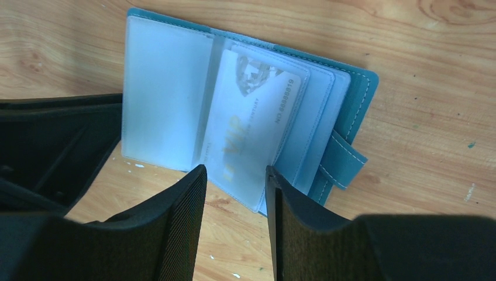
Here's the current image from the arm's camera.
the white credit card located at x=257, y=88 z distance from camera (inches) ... 5.5
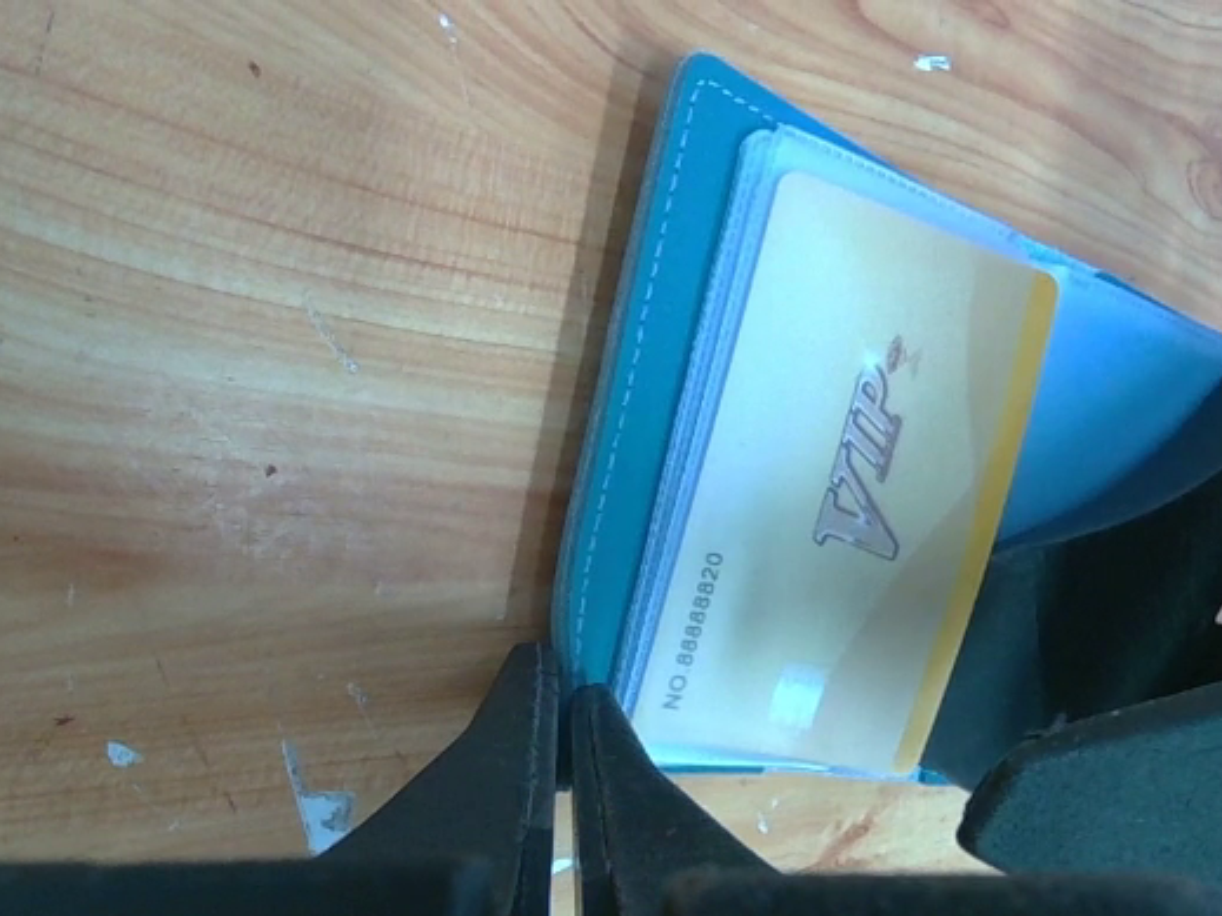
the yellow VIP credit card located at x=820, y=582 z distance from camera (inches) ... 6.4
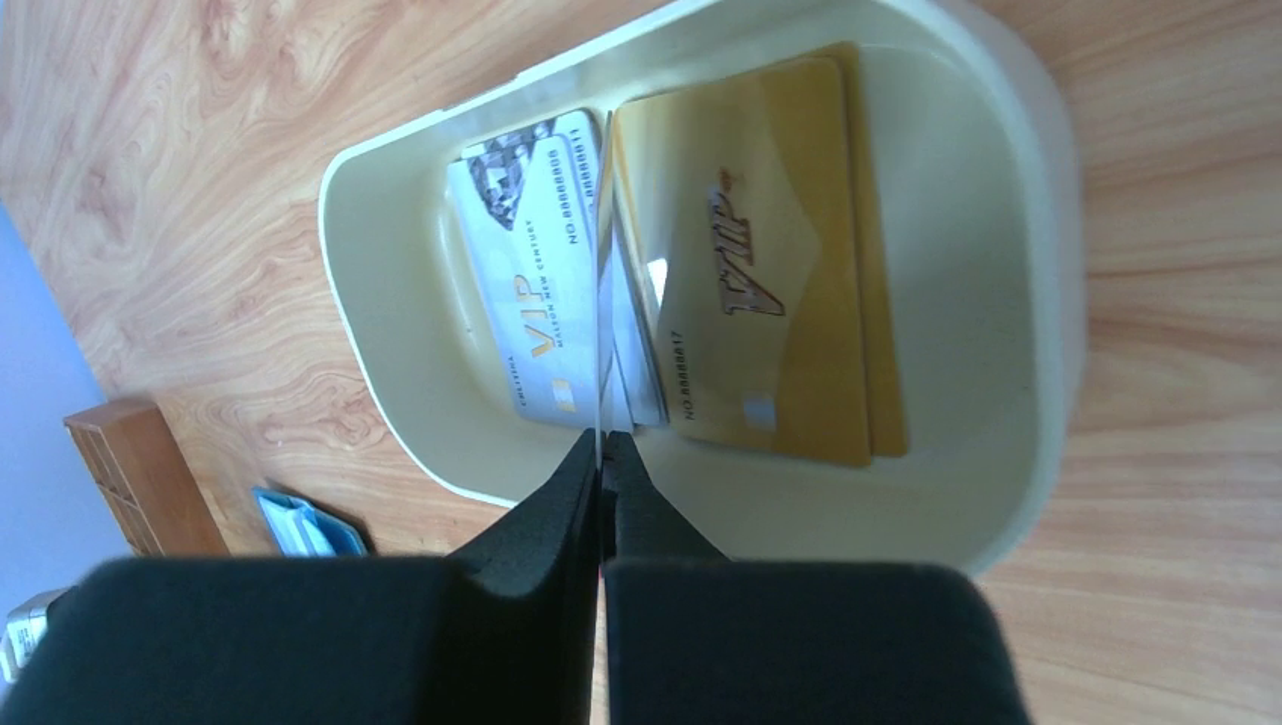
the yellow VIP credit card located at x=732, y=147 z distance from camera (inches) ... 5.4
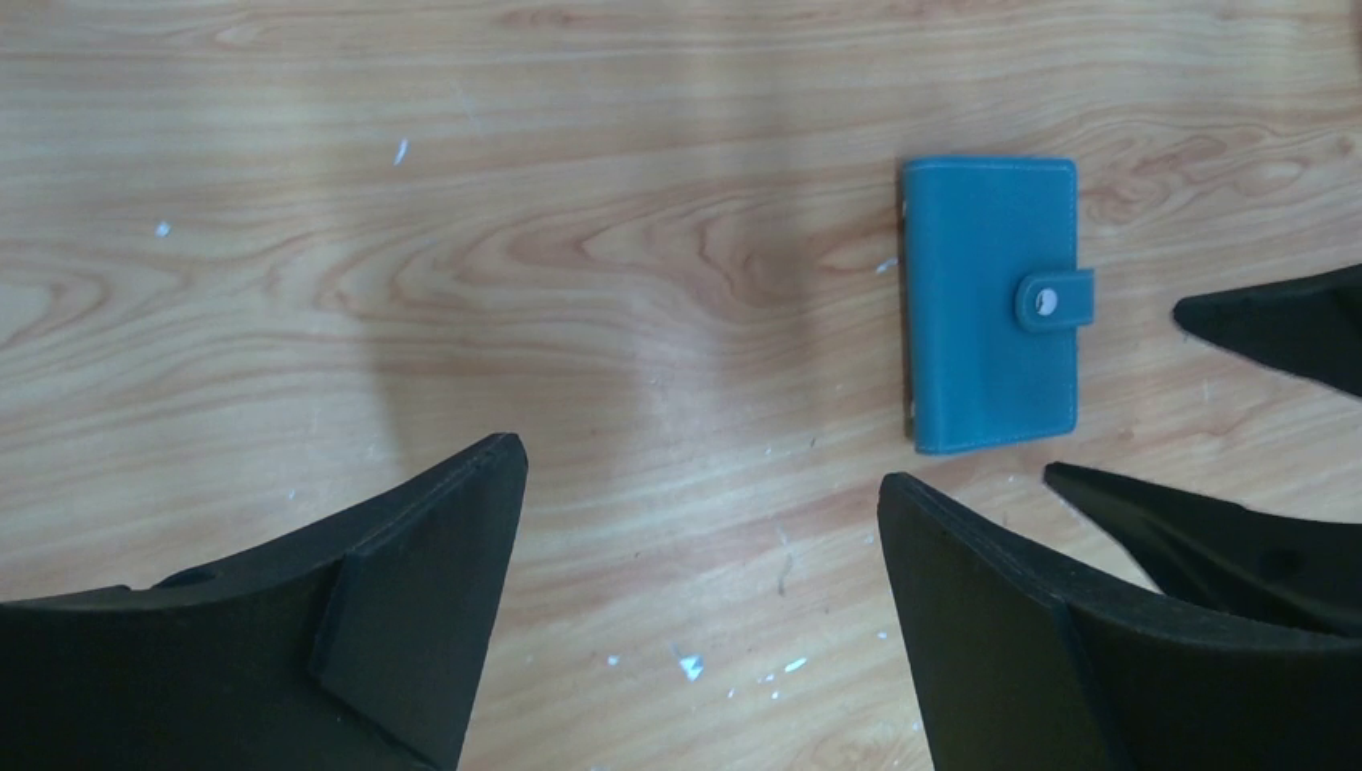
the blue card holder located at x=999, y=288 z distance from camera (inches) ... 9.8
